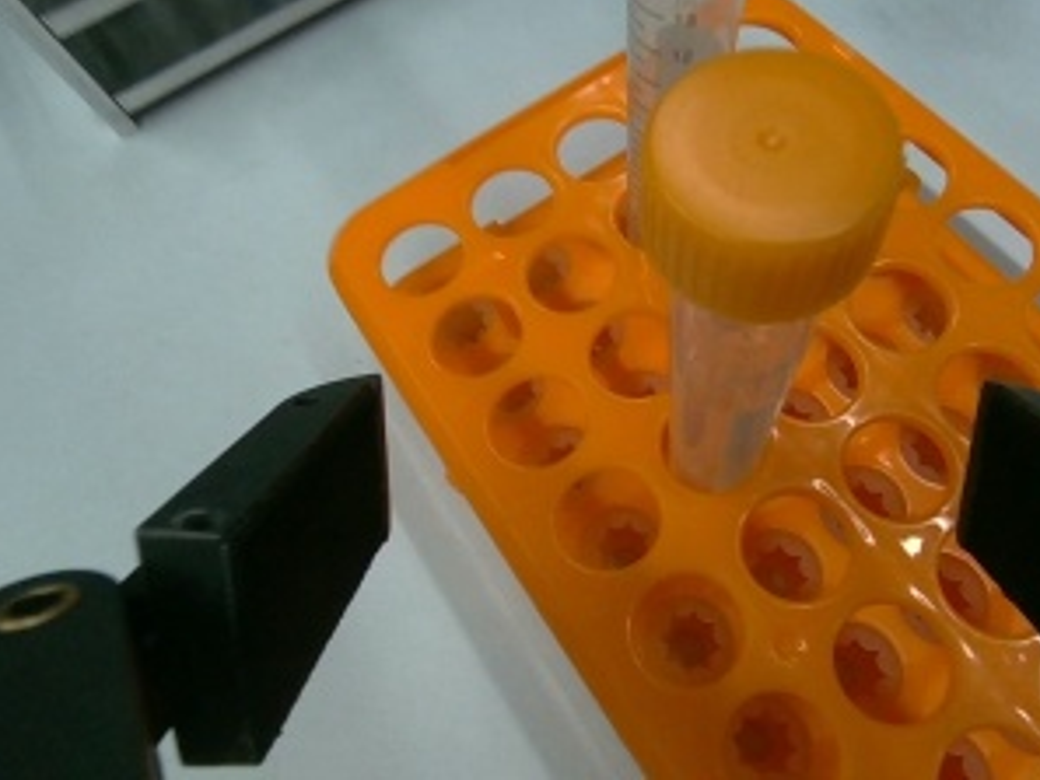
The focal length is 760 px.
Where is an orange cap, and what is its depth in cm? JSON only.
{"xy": [772, 173], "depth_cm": 5.7}
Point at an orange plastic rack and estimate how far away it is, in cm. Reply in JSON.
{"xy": [793, 634], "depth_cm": 12.0}
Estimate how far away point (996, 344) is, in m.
0.138
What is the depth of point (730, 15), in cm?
10.2
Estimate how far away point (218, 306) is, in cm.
21.5
